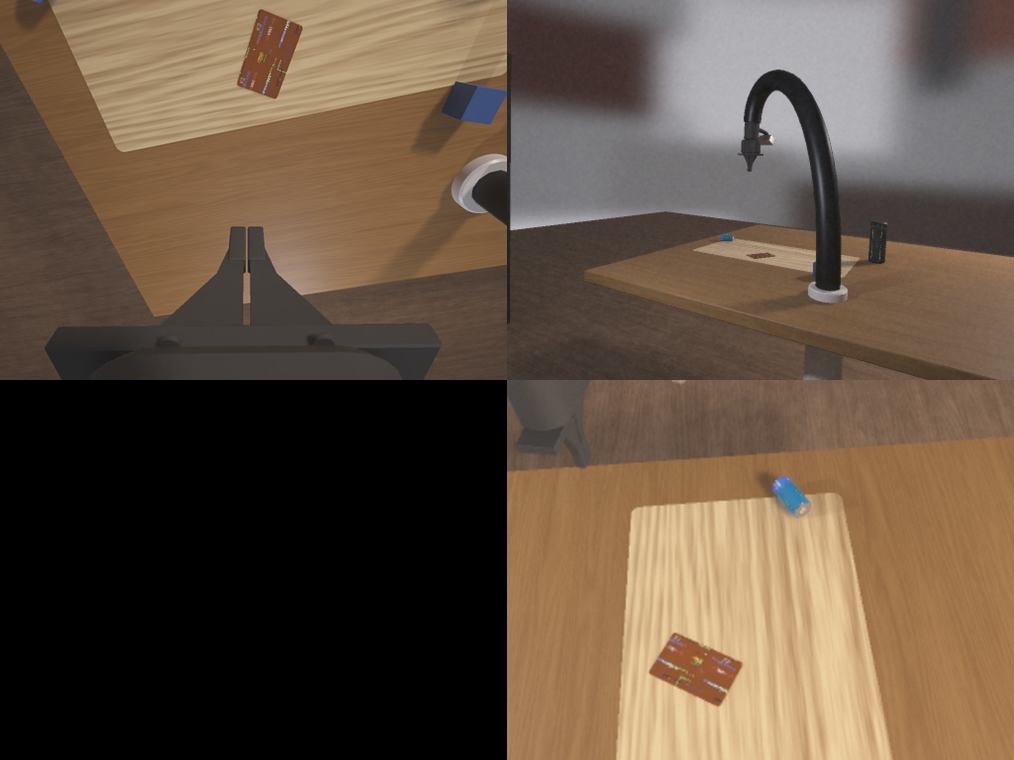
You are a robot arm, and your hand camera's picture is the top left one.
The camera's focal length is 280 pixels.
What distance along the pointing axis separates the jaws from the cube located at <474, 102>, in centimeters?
23.7
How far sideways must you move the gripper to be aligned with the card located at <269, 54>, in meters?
0.027 right
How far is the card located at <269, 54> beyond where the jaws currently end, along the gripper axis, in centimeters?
27.6
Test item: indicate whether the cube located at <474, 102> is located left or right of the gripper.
right
